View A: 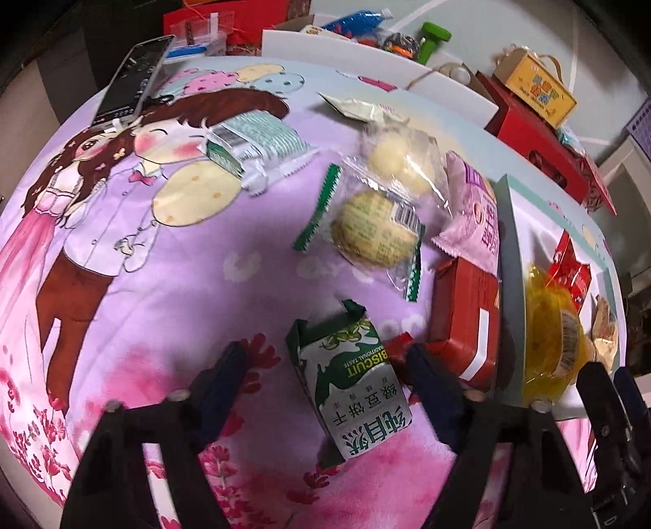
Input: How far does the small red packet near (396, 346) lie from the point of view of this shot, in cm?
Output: About 13 centimetres.
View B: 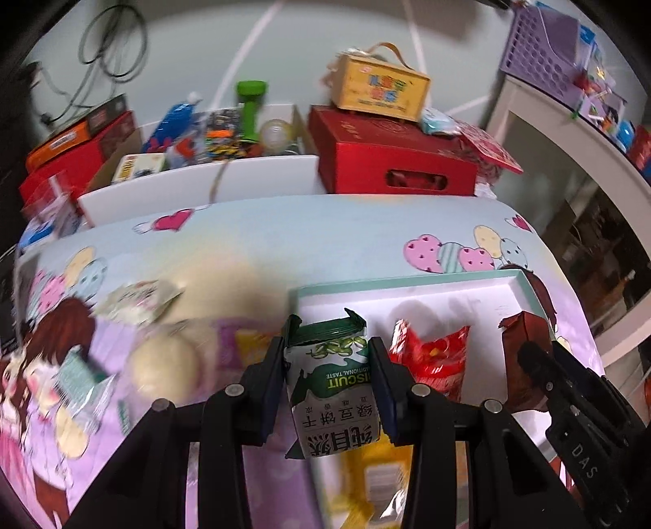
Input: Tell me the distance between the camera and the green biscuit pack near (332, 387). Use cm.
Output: About 10 centimetres.
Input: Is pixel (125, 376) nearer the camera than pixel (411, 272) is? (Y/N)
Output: Y.
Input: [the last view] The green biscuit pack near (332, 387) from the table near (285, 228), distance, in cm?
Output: About 22 centimetres.
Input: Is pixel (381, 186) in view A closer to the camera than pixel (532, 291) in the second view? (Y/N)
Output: Y.
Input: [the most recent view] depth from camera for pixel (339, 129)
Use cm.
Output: About 40 centimetres.
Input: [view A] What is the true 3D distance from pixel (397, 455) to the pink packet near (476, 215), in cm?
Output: About 16 centimetres.
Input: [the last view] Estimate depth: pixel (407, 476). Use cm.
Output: About 11 centimetres.
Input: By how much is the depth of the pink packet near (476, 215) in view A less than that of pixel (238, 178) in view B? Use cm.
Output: 18 centimetres.
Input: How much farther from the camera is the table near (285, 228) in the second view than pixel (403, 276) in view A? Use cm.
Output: 14 centimetres.
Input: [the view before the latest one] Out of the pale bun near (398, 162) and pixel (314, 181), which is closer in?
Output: The pale bun near (398, 162).
